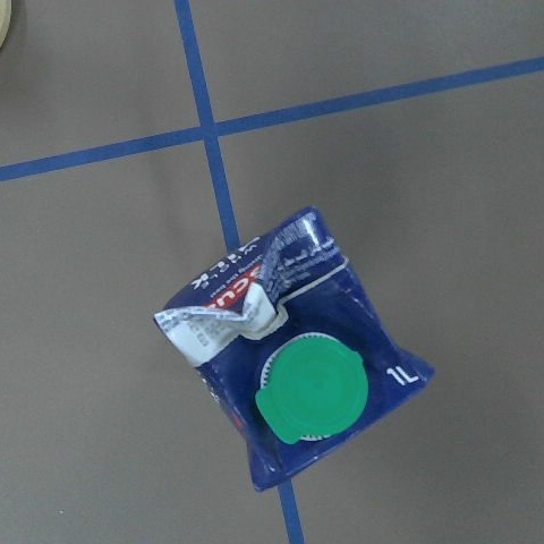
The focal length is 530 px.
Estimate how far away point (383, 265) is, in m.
0.36
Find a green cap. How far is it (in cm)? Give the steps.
Pixel: (313, 396)
Edges: (255, 399), (365, 374)
Apparent size = √((365 - 255)² + (399 - 374)²) = 113 px
Real size ≈ 3.5 cm
Distance from the camera = focal length · real size / apparent size = 530 · 3.5 / 113 = 16.4 cm
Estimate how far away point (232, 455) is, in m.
0.35
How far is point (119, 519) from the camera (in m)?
0.35
